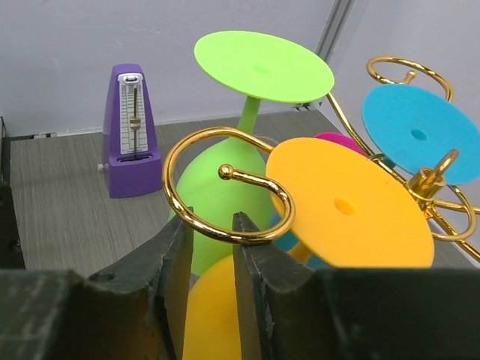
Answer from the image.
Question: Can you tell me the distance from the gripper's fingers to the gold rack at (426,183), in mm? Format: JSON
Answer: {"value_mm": 106}

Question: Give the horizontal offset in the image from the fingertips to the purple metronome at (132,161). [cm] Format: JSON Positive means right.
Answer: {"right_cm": -13.0}

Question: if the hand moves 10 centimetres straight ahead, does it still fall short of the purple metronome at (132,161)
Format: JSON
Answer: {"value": true}

